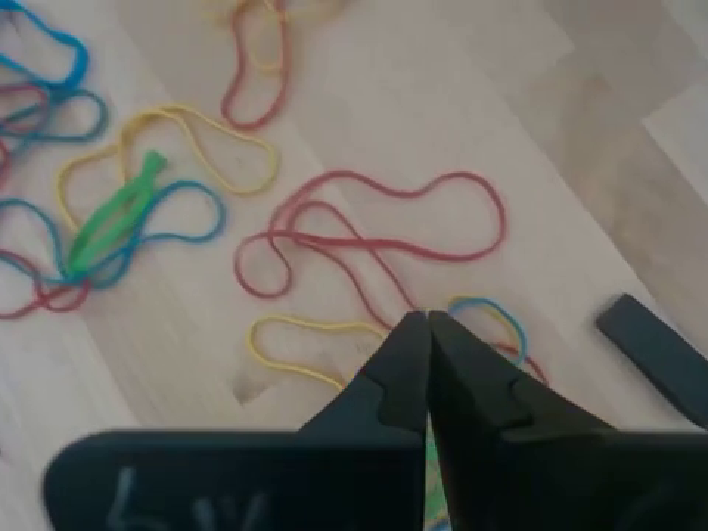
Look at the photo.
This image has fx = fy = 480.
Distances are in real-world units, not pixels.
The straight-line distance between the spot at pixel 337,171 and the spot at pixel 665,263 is 6.4 inches.
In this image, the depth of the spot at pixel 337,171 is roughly 9.4 inches.
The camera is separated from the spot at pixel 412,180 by 9.2 inches.
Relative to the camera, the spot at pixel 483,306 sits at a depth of 8.7 inches.
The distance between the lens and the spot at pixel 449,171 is 9.2 inches.
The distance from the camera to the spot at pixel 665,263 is 8.4 inches.
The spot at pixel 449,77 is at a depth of 9.5 inches.
